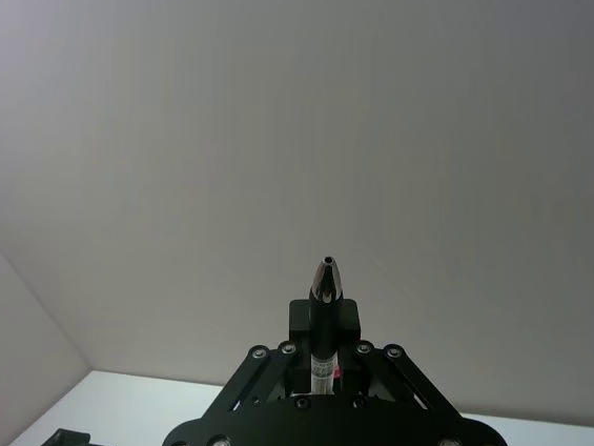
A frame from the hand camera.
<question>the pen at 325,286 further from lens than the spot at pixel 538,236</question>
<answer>No</answer>
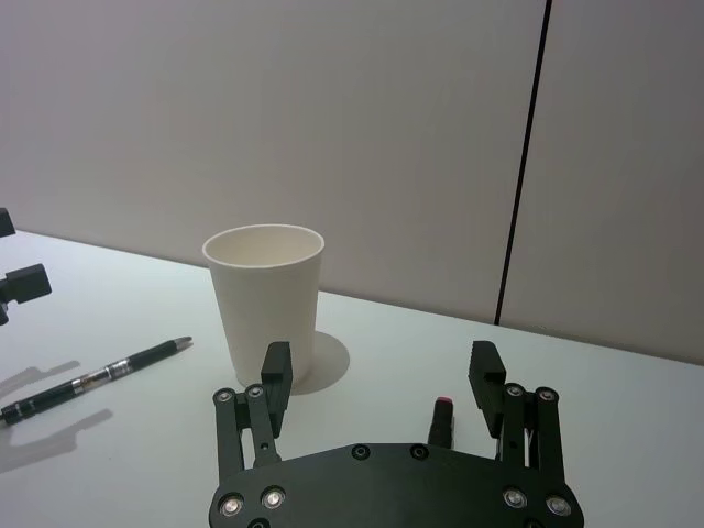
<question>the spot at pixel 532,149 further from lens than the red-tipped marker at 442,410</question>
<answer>Yes</answer>
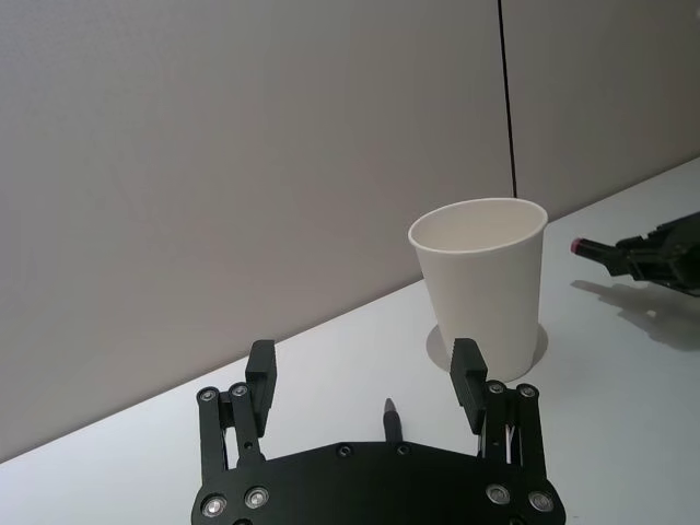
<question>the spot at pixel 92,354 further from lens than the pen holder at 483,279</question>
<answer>Yes</answer>
